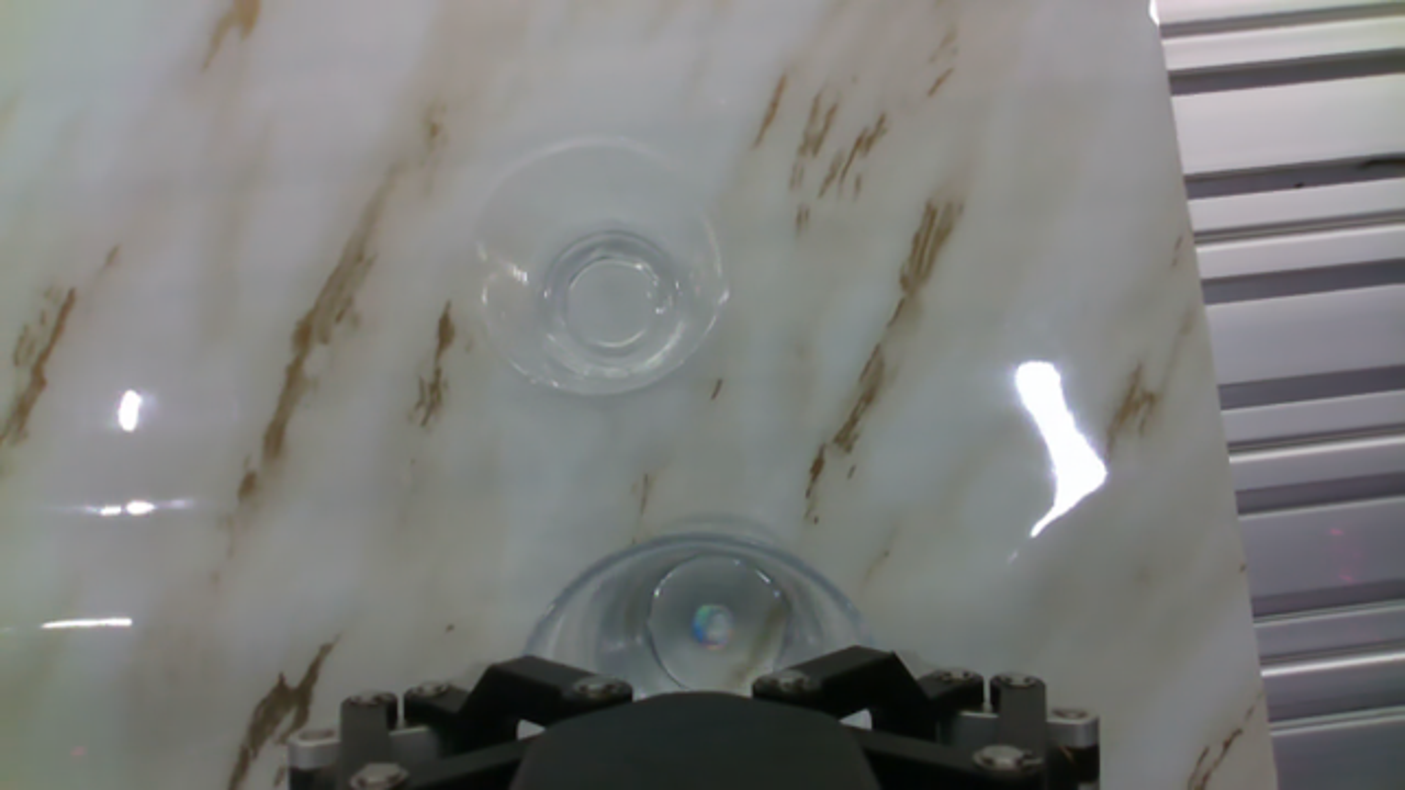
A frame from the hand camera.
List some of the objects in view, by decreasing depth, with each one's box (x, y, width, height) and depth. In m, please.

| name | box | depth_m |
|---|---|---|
| clear glass bowl | [472, 140, 255, 255] | 0.359 |
| clear glass bowl | [527, 531, 342, 165] | 0.348 |

